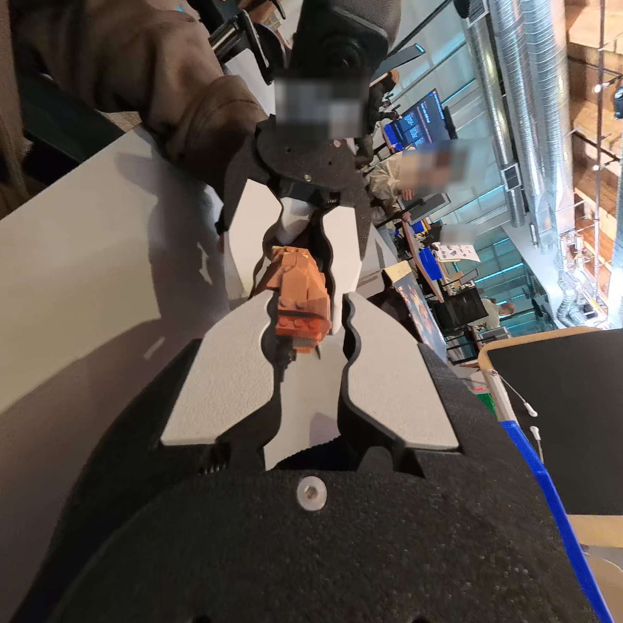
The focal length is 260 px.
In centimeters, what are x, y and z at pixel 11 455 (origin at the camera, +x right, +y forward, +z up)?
(-13.7, 12.0, -6.6)

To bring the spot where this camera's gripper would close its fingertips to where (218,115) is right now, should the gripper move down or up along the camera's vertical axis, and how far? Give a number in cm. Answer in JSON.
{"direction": "up", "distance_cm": 17.5}

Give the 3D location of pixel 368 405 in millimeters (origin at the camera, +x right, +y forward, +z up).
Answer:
(15, 72, -26)

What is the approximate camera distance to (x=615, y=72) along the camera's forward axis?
321.6 cm

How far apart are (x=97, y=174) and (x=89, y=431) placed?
18.6 cm

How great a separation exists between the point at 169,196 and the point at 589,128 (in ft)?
19.748

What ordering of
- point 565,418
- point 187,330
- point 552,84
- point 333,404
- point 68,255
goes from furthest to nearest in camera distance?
point 552,84, point 565,418, point 333,404, point 187,330, point 68,255

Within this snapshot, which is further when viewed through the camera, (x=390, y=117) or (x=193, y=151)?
(x=390, y=117)

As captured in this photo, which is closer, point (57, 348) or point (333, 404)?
point (57, 348)

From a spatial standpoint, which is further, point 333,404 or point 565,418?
point 565,418

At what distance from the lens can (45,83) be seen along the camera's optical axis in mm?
289

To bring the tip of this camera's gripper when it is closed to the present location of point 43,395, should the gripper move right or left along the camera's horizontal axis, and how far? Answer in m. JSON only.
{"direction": "left", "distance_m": 0.138}

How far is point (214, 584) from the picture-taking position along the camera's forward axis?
3.9cm

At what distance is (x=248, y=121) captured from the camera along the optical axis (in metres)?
0.253

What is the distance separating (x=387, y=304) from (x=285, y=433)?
1.457 feet

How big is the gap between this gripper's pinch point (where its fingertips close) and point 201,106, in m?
0.231

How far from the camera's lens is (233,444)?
0.064 meters

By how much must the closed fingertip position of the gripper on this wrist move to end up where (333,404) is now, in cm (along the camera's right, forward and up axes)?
(2.8, 18.9, -12.7)

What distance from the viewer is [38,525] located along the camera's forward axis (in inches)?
4.65

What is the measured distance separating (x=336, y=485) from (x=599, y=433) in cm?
64.0

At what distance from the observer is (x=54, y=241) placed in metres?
0.163

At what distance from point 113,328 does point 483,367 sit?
2.109 feet

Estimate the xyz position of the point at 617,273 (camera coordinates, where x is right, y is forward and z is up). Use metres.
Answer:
(4.078, 3.485, 0.513)

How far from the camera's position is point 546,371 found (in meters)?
0.512

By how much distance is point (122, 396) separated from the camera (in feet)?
0.530

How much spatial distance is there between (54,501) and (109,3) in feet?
1.169

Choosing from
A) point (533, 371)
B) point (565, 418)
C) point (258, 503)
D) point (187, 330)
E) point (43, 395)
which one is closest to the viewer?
point (258, 503)
